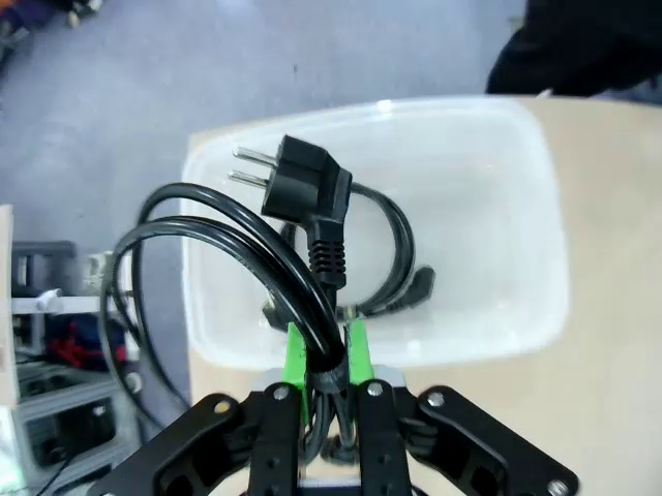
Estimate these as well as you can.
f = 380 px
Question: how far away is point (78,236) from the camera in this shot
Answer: Approximately 64 inches

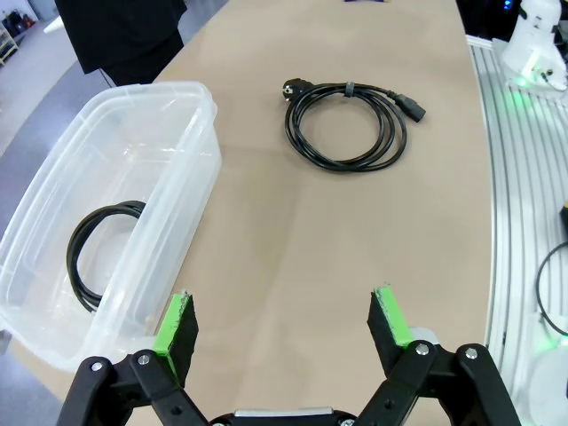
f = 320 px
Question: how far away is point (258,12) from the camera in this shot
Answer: Approximately 26 inches

